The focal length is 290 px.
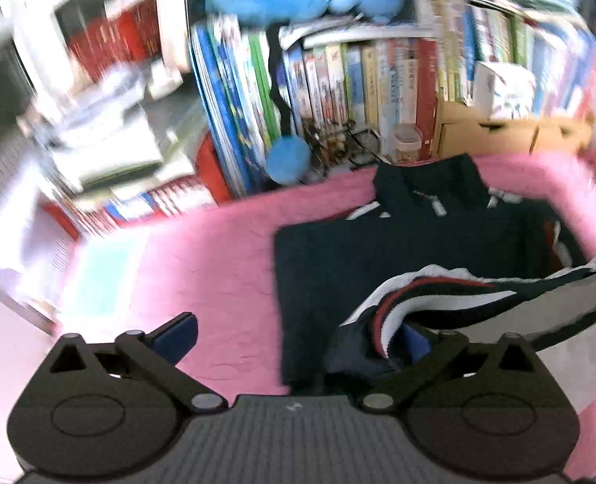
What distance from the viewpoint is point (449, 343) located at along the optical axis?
7.9 centimetres

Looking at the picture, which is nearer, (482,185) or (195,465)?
(195,465)

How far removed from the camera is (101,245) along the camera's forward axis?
412 mm

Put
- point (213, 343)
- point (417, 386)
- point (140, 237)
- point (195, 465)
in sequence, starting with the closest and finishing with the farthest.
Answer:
point (195, 465)
point (417, 386)
point (213, 343)
point (140, 237)

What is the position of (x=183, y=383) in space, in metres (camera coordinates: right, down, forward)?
(-0.029, 0.037, 0.065)

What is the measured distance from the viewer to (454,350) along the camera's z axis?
7.5 cm

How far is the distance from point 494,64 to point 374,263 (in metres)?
0.39

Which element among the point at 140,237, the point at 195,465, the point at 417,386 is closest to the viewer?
the point at 195,465

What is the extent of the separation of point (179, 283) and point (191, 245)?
0.06 metres

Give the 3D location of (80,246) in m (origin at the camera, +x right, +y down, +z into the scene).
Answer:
(-0.393, 0.008, 0.419)

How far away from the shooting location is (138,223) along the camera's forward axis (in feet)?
1.41

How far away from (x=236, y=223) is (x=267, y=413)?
0.36 meters

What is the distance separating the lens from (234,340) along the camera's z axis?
29.9 cm

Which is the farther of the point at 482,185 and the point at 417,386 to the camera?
the point at 482,185

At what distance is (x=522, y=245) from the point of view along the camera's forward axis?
270 millimetres

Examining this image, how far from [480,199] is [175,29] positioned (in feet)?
1.50

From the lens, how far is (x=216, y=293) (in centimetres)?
33.8

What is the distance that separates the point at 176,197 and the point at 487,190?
47.0 cm

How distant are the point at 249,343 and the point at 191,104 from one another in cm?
31.7

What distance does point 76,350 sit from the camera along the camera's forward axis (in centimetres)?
6.6

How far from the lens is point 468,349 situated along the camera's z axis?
76mm

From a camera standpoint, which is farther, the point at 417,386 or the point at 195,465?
the point at 417,386

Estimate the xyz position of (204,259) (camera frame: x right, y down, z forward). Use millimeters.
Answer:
(-123, 23, 371)
